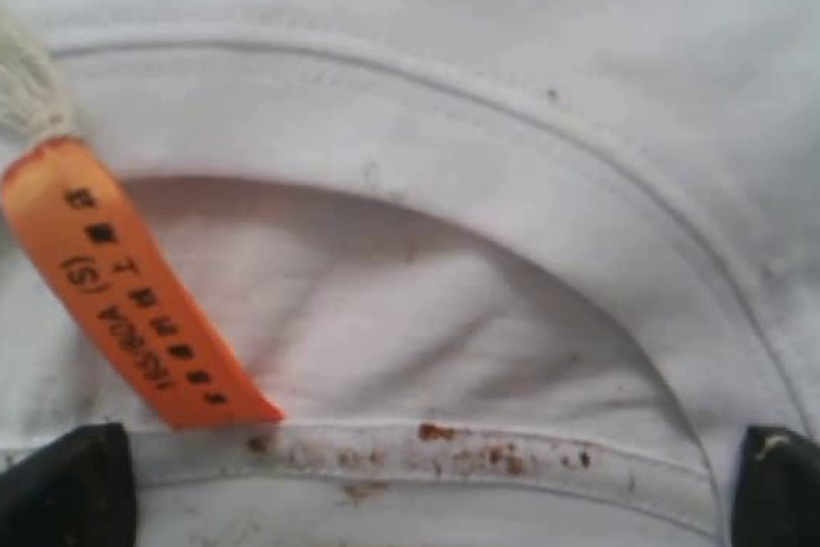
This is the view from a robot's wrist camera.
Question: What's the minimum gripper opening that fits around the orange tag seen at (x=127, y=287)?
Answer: The orange tag seen at (x=127, y=287) has a width of 0.6in.

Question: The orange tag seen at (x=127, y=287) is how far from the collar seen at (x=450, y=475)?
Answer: In the real scene, the collar seen at (x=450, y=475) and the orange tag seen at (x=127, y=287) are separated by 2.2in, point to point.

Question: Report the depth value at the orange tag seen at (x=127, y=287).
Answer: In camera coordinates, the orange tag seen at (x=127, y=287) has a depth of 4.0in.

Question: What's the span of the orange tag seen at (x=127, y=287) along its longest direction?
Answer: The longest measurement of the orange tag seen at (x=127, y=287) is around 1.8in.

